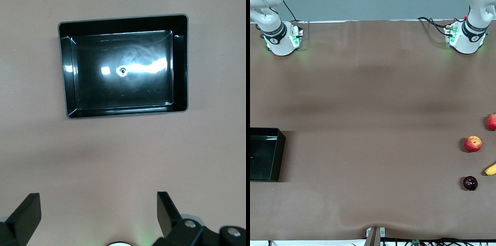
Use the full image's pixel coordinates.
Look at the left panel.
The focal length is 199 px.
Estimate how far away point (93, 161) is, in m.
0.653
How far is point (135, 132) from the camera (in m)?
0.634
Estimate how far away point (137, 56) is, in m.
0.595
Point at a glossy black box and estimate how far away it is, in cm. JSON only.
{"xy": [180, 67], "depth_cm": 55.6}
